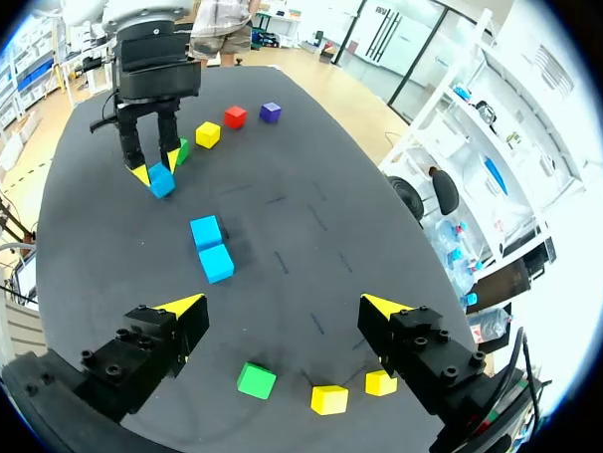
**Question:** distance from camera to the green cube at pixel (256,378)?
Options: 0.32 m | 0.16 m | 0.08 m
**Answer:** 0.16 m

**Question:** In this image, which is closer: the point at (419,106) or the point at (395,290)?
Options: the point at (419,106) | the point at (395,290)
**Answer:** the point at (395,290)

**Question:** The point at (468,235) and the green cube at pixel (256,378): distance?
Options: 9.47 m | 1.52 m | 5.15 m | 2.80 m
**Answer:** 1.52 m

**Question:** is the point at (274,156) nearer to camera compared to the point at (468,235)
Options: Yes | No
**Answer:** Yes

